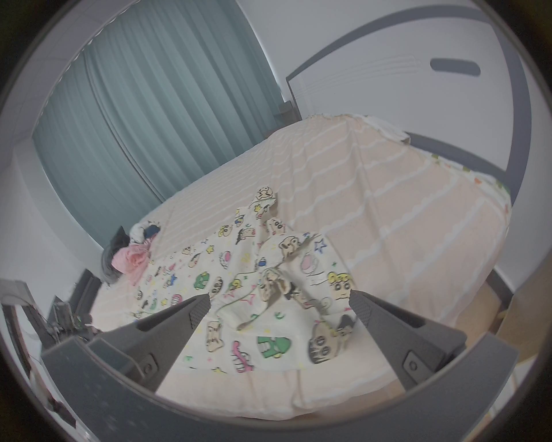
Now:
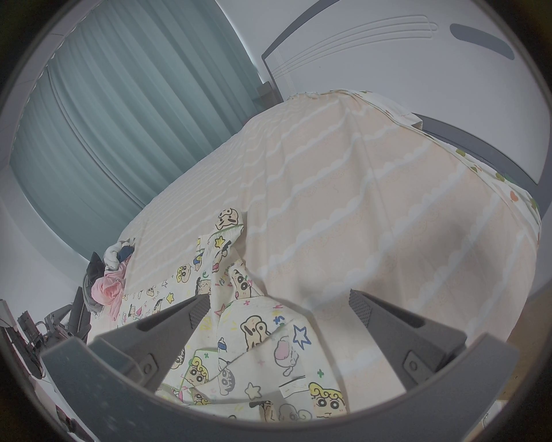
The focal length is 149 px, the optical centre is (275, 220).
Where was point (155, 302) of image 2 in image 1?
[192, 256]
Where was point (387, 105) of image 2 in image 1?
[380, 125]
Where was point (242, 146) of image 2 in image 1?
[269, 152]
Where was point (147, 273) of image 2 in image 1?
[180, 241]
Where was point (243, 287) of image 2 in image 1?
[279, 227]
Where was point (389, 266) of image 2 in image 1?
[370, 207]
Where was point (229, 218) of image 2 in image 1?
[266, 193]
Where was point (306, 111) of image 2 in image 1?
[322, 128]
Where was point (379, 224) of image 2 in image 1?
[364, 189]
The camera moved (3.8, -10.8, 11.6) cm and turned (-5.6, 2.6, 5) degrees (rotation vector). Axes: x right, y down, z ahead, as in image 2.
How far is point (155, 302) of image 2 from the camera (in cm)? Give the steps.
Same point in image 1: (192, 256)
Lens distortion: too large to triangulate
Depth by eye ≈ 26.4 cm
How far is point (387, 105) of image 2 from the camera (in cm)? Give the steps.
Same point in image 1: (380, 125)
Lens distortion: too large to triangulate
Depth by eye ≈ 24.2 cm
